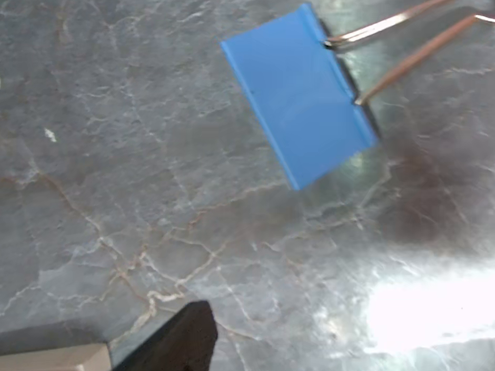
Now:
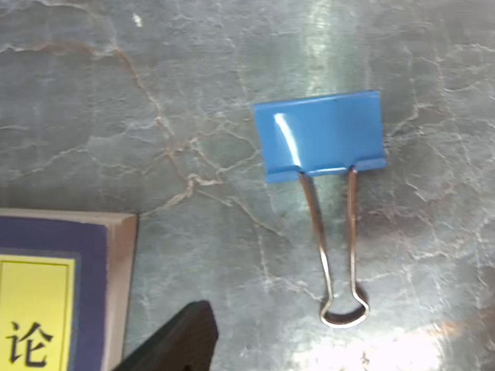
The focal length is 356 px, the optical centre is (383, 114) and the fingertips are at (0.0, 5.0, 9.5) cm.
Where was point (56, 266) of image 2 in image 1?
out of view
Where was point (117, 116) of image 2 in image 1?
[59, 245]
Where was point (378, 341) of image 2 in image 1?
out of view
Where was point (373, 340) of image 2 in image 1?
out of view
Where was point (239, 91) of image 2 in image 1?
[177, 191]
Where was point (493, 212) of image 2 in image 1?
out of view
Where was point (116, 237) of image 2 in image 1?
out of view
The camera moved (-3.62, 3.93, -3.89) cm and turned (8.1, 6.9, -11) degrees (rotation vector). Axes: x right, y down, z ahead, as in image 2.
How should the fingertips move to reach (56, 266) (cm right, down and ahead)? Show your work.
Match in image 1: out of view, so can't triangulate
Estimated depth ≈ 13.7 cm
Right of the camera ≈ -12.7 cm
Down from the camera ≈ 5.5 cm
Offset = (right, down, depth) - fingertips = (-12.7, 5.5, 13.7) - (0.0, 5.0, 9.5) = (-12.7, 0.5, 4.2) cm
Between the fingers? no
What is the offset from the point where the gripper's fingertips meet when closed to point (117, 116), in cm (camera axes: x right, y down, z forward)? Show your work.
Match in image 1: (59, 245)
Lens distortion: small
Without the rotation = (59, 245) rotated by (-8.1, -6.9, 11) degrees = (-82, 245)
Parallax in x = -82 - 117 = -199 px
Pixels from centre = -82 - 383 = -465 px
Depth = (focal length * move right - pixels from centre * move ahead) / parallax = (356 * (-3.62) - (-465) * (-3.89)) / (-199) = (-1288.72 - 1808.85) / (-199) = -3097.57 / (-199) = 15.6 cm
Right of the camera = (x - centre x) * depth / focal length = (117 - 383) * 15.6 / 356 = -11.7 cm
Down from the camera = (y - centre y) * depth / focal length = (116 - 114) * 15.6 / 356 = 0.1 cm
Offset = (right, down, depth) - fingertips = (-11.7, 0.1, 15.6) - (0.0, 5.0, 9.5) = (-11.7, -4.9, 6.1) cm
Between the fingers? no
